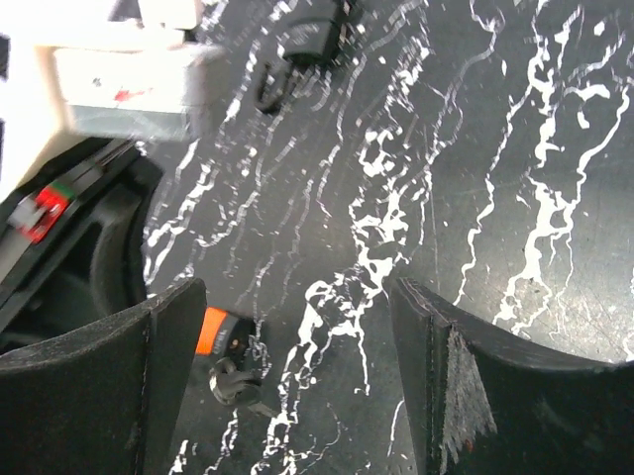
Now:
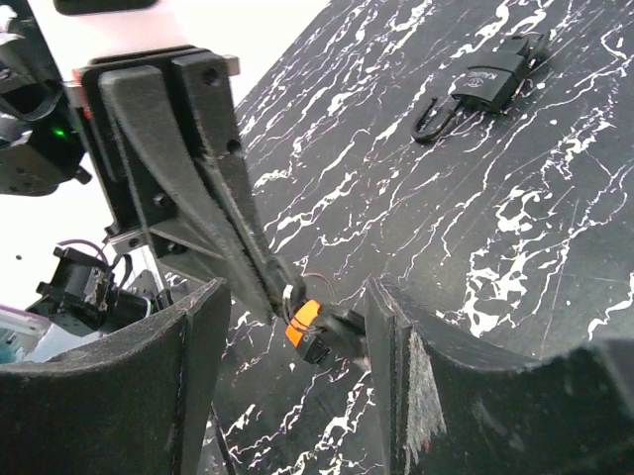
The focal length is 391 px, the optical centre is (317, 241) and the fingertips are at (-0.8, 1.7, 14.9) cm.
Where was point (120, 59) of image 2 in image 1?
out of view
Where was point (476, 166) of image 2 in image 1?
[328, 121]
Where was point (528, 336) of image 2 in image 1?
[423, 267]
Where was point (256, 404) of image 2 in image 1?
[188, 438]
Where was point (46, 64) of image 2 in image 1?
out of view
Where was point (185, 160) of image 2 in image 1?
out of view
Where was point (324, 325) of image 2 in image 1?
[229, 329]
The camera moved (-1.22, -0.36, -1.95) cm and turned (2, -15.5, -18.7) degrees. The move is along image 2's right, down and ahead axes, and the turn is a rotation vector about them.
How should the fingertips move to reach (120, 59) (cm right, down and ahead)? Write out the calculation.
Same point in image 1: out of view, so can't triangulate
Estimated depth: about 16.5 cm
Right of the camera = (x - centre x) * depth / focal length = (120 - 317) * 16.5 / 391 = -8.3 cm
Down from the camera = (y - centre y) * depth / focal length = (59 - 241) * 16.5 / 391 = -7.7 cm
From the fingertips = (right, down, depth) - fingertips = (-8.3, -7.7, 16.5) - (-0.8, 1.7, 14.9) = (-7.5, -9.4, 1.6) cm
Between the fingers? no
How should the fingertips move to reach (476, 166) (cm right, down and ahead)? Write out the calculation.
Same point in image 1: (328, 121)
Lens distortion: small
With the camera's turn undone = (328, 121) rotated by (-2, 15.5, 18.7) degrees = (473, 157)
Disparity in y = 157 - 166 = -9 px, too small to triangulate
Estimated depth: about 35.2 cm
Right of the camera = (x - centre x) * depth / focal length = (476 - 317) * 35.2 / 391 = 14.3 cm
Down from the camera = (y - centre y) * depth / focal length = (166 - 241) * 35.2 / 391 = -6.8 cm
From the fingertips = (right, down, depth) - fingertips = (14.3, -6.8, 35.2) - (-0.8, 1.7, 14.9) = (15.1, -8.5, 20.3) cm
Between the fingers? no
